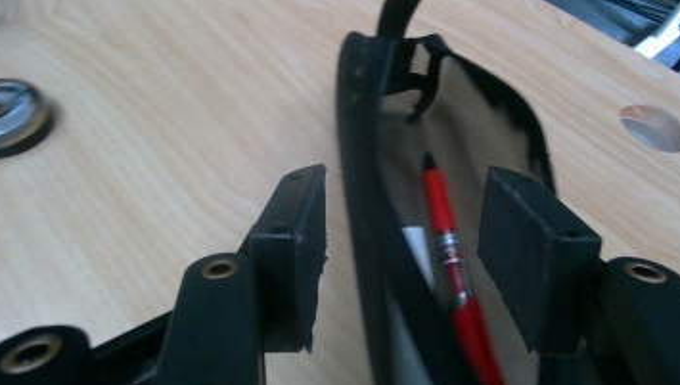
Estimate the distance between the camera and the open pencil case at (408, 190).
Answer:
Estimated at 23.5 cm.
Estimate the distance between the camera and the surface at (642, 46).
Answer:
Estimated at 137.2 cm.
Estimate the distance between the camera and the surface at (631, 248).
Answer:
Estimated at 22.4 cm.
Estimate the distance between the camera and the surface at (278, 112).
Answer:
Estimated at 26.6 cm.
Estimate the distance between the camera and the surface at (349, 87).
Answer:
Estimated at 18.8 cm.
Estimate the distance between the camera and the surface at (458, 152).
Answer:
Estimated at 23.8 cm.
